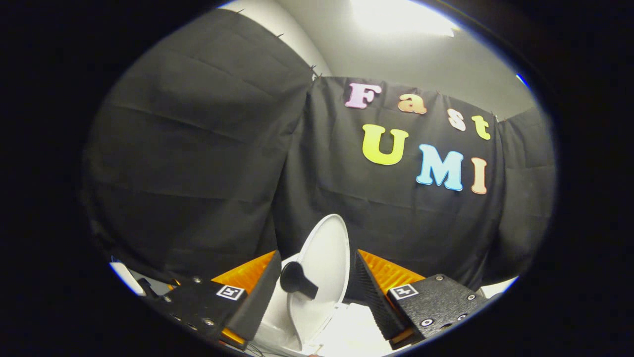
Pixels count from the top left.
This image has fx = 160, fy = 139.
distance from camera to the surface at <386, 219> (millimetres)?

The surface at <386, 219> sits about 916 millimetres away.

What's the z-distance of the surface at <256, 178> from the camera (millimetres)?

Approximately 894 millimetres.

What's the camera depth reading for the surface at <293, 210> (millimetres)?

The camera is 1030 millimetres from the surface at <293, 210>.

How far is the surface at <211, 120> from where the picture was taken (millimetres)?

602 millimetres.

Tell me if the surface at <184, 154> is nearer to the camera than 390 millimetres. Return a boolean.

False

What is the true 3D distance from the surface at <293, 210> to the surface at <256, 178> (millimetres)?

roughly 335 millimetres

